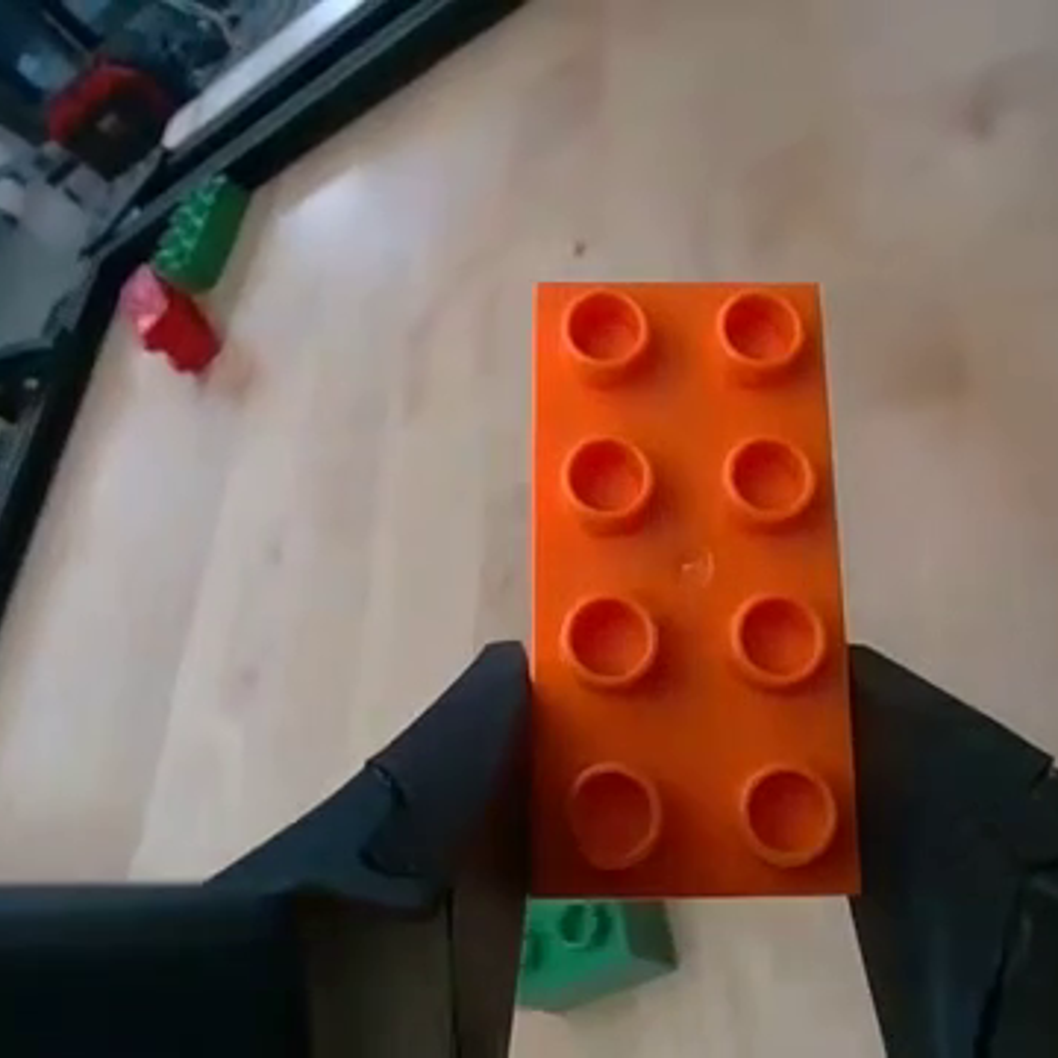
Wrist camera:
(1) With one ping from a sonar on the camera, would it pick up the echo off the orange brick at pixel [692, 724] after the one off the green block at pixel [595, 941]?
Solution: no
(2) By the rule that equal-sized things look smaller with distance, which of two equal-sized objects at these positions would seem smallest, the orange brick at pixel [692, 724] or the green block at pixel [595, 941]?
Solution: the green block
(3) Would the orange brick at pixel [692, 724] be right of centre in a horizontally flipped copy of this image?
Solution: no
